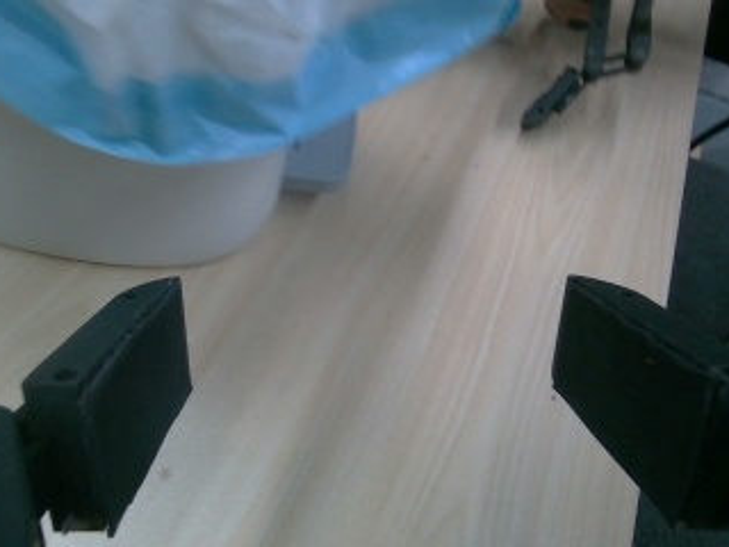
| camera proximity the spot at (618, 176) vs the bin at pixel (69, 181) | the bin at pixel (69, 181) |
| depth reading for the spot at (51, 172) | 161 mm |
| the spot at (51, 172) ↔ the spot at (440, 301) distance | 177 mm |
